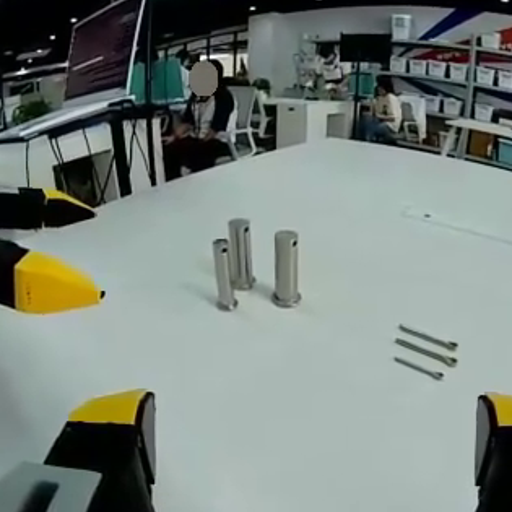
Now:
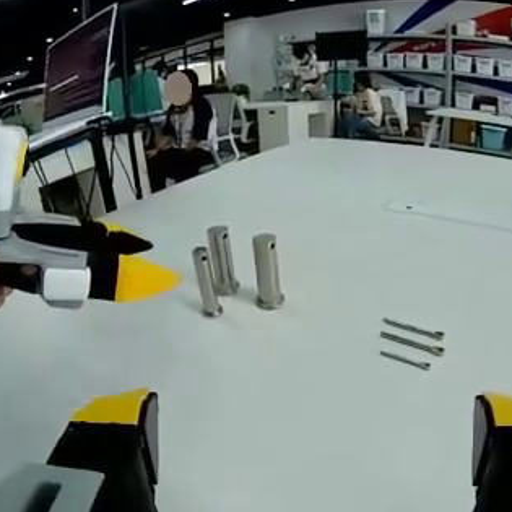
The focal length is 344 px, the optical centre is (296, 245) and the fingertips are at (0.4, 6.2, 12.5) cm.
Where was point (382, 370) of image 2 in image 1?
[393, 377]
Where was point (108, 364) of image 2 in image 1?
[119, 353]
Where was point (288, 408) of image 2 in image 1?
[300, 409]
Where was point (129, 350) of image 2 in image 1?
[141, 339]
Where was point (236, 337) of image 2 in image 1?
[251, 333]
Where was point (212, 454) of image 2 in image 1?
[220, 452]
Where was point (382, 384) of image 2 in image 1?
[393, 390]
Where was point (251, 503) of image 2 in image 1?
[257, 503]
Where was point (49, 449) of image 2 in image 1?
[47, 449]
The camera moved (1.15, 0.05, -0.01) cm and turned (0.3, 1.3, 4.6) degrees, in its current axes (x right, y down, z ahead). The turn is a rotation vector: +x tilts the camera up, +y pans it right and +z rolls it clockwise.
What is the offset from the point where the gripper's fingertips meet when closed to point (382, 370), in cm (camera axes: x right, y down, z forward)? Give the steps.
Match in image 1: (393, 377)
Lens distortion: too large to triangulate
Depth by eye ≈ 22.7 cm
Right of the camera ≈ 6.1 cm
Down from the camera ≈ 8.9 cm
Offset = (right, down, depth) - fingertips = (6.1, 8.9, 22.7) - (0.4, 6.2, 12.5) = (5.7, 2.7, 10.2) cm
If I closed now, would that point be between the fingertips? no
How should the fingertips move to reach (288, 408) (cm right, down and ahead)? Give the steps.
Match in image 1: (300, 409)
Lens distortion: too large to triangulate
Depth by eye ≈ 20.2 cm
Right of the camera ≈ -0.5 cm
Down from the camera ≈ 10.4 cm
Offset = (right, down, depth) - fingertips = (-0.5, 10.4, 20.2) - (0.4, 6.2, 12.5) = (-0.9, 4.2, 7.7) cm
If I closed now, would that point be between the fingertips? no
